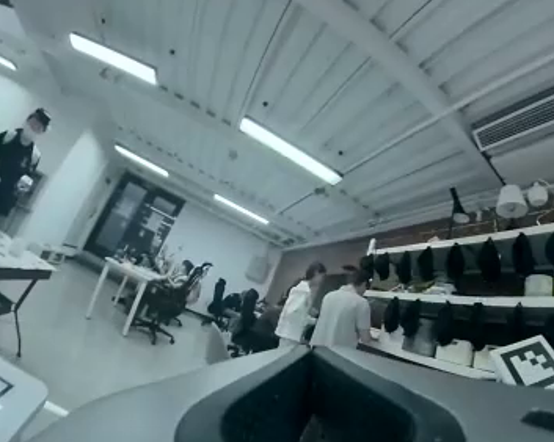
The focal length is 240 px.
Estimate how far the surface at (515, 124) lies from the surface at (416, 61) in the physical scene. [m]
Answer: 0.89 m.
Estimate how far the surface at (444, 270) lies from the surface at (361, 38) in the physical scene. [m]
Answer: 1.82 m.
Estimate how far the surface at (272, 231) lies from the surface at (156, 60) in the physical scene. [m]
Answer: 3.96 m.
